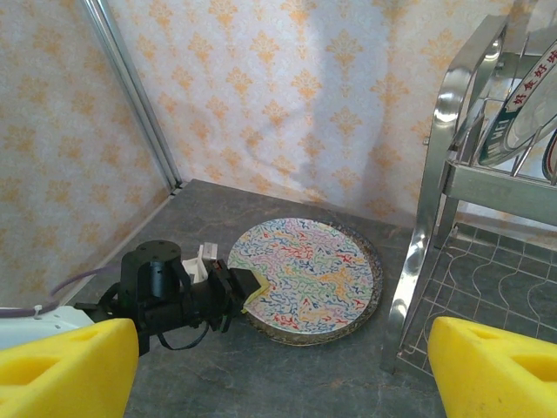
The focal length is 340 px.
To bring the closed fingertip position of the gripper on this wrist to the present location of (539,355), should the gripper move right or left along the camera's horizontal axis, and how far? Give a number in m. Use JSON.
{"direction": "right", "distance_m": 0.053}

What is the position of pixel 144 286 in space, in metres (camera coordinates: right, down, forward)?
(-0.168, 0.099, 0.414)

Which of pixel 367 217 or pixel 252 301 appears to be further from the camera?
pixel 367 217

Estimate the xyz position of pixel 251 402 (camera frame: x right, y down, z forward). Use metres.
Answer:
(-0.043, 0.283, 0.487)

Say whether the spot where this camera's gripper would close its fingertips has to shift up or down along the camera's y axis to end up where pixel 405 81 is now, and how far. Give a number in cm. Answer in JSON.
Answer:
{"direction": "up", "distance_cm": 22.4}

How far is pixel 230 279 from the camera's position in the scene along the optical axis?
0.50 m

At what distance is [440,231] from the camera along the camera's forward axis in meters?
0.59

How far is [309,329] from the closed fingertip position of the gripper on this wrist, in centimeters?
46.2

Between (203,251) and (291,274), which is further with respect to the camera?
(291,274)

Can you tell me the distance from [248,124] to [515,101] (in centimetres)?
48.3

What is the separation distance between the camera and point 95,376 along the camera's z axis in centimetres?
7.4

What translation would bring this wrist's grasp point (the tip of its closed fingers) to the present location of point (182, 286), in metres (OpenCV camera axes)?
(-0.134, 0.072, 0.362)

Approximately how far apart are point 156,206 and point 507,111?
82.3cm

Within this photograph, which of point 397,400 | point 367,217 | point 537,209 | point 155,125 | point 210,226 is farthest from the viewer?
point 155,125

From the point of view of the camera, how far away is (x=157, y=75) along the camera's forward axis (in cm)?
74.0

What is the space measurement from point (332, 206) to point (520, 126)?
1.510ft

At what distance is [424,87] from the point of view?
0.51 meters

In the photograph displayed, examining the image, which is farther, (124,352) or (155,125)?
(155,125)

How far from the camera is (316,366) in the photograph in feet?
1.68

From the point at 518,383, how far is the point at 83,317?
0.42 m

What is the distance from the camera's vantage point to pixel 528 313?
0.48m

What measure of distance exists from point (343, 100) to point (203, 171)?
1.476 feet

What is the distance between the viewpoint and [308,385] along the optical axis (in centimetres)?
49.3

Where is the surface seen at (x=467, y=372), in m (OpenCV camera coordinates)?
(0.042, 0.038, 0.076)

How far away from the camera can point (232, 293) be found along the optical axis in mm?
511

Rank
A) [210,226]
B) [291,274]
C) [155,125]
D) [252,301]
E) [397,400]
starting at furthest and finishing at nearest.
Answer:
[155,125] > [210,226] > [291,274] > [252,301] > [397,400]

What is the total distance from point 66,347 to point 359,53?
21.36 inches
